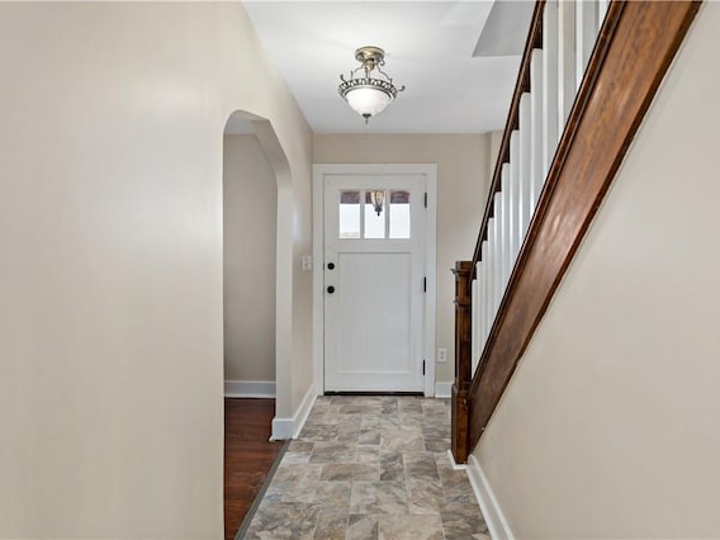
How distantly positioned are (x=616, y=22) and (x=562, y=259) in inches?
21.8

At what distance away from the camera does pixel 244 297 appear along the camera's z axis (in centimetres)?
383

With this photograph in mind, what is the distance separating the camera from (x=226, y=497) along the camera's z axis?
7.26 feet

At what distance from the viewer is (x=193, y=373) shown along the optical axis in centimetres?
142

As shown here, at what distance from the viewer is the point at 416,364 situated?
3.82 m

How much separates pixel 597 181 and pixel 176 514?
1407mm

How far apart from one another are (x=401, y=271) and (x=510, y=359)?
2154 mm

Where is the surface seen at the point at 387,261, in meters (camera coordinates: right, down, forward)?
(0.23, -0.07, 3.79)

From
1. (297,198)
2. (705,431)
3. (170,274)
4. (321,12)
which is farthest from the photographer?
(297,198)

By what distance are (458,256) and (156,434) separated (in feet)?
9.71

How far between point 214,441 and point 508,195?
4.70 feet

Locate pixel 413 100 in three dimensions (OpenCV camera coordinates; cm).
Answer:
(35, -110, 296)

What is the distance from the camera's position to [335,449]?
2742 mm

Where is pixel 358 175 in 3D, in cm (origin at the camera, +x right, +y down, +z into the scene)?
(-1, -78, 375)

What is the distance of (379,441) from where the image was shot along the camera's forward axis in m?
2.85

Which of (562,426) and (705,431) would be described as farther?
(562,426)

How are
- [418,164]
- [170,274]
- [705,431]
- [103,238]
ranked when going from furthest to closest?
[418,164] > [170,274] > [103,238] > [705,431]

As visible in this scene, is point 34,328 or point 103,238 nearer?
point 34,328

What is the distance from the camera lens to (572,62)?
128 cm

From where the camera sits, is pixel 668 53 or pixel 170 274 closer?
pixel 668 53

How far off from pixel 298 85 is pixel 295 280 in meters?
1.22

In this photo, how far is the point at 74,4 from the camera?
0.84 meters

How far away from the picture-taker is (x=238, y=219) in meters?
3.79
